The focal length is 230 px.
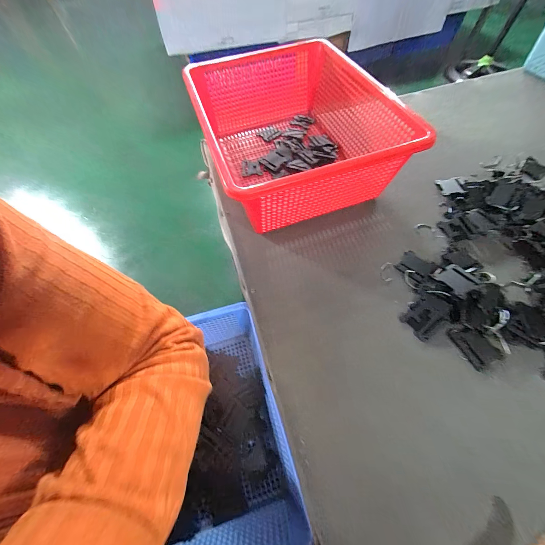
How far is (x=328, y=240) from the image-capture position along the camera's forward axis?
1.294ft

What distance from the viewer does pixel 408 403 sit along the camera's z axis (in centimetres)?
28.0

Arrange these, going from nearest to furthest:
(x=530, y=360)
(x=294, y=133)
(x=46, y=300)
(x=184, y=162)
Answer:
(x=46, y=300) → (x=530, y=360) → (x=294, y=133) → (x=184, y=162)

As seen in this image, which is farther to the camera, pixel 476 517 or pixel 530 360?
pixel 530 360

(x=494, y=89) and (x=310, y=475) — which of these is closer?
(x=310, y=475)

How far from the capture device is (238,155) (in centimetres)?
51.0

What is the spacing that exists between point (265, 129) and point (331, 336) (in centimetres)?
49.0

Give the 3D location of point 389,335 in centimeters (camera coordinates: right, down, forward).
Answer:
(16.2, 8.6, 31.8)

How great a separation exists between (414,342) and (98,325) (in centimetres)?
35.0

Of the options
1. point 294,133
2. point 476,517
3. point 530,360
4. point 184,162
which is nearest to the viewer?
point 476,517

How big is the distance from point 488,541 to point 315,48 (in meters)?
0.799

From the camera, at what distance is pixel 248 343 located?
448 millimetres

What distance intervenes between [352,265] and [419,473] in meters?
0.259

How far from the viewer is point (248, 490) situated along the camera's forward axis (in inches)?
13.69

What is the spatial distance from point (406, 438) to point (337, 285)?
7.90 inches

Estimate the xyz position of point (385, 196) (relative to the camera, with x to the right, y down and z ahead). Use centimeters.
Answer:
(21.5, -14.4, 43.6)

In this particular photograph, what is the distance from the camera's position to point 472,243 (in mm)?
377

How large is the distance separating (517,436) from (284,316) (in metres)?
0.292

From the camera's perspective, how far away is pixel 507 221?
0.384 meters

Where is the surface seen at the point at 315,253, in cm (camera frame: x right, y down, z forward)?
(7.1, -3.1, 38.1)

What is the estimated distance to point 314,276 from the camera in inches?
14.17

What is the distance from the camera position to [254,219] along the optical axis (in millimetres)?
362

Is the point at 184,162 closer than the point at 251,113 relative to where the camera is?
No
